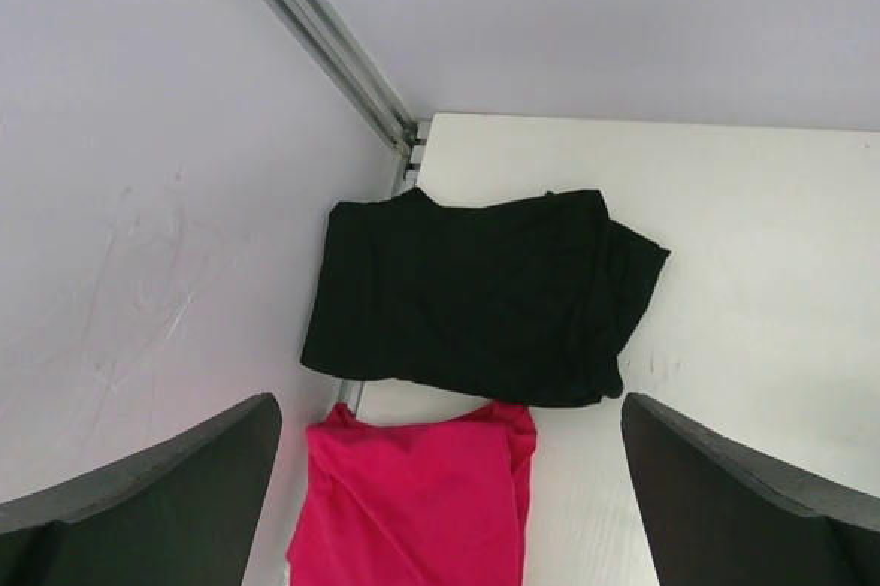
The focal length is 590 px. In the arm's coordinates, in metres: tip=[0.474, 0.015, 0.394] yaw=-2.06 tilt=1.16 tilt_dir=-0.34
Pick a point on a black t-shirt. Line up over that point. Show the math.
Black t-shirt: at (516, 301)
Spot straight below the gripper: (602, 461)
Offset right in the picture: about -0.062 m
Offset up in the picture: about 0.137 m
Picture right, in the arm's axes = (cos(yaw), sin(yaw)) = (cos(-2.06), sin(-2.06)) = (-0.470, -0.883)
Picture up, in the arm's axes = (-sin(yaw), cos(yaw)) = (0.883, -0.470)
Move = offset right * picture right + offset up * picture up = -0.062 * (-0.470, -0.883) + 0.137 * (0.883, -0.470) = (0.150, -0.010) m
New position = tip + move = (0.474, 0.015) + (0.150, -0.010) = (0.624, 0.005) m
Length of the move = sqrt(0.150^2 + (-0.010)^2) = 0.150 m
Lined up before moving (within 0.02 m)? 0.150 >= 0.02, so no
